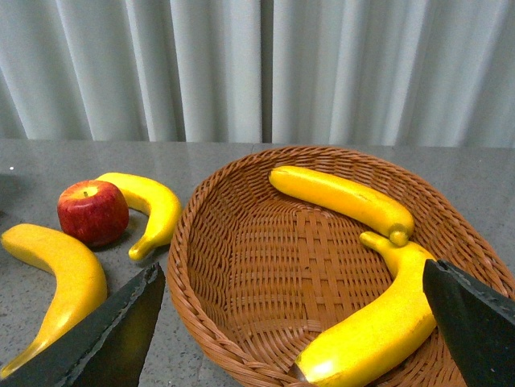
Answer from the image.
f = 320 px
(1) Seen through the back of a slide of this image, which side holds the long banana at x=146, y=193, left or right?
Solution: Right
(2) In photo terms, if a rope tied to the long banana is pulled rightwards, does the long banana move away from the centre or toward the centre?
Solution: Toward the centre
